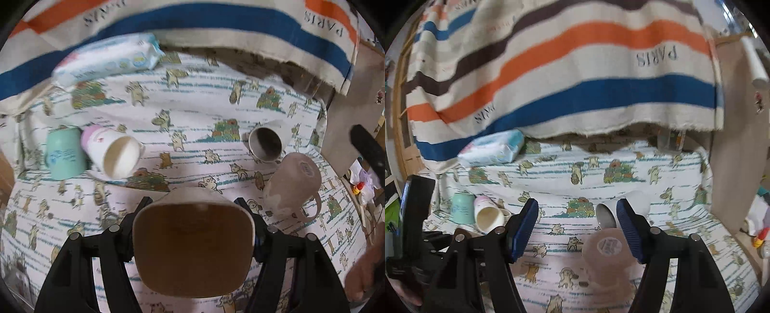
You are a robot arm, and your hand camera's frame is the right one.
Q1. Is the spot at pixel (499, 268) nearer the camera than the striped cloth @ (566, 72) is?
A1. yes

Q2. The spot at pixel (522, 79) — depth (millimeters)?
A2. 311 millimeters

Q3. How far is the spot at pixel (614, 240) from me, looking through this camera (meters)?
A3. 0.18 meters

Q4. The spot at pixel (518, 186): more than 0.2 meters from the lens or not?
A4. yes

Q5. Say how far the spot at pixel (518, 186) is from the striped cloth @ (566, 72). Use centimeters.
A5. 30 centimeters

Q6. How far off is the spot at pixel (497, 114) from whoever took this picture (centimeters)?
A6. 38 centimeters

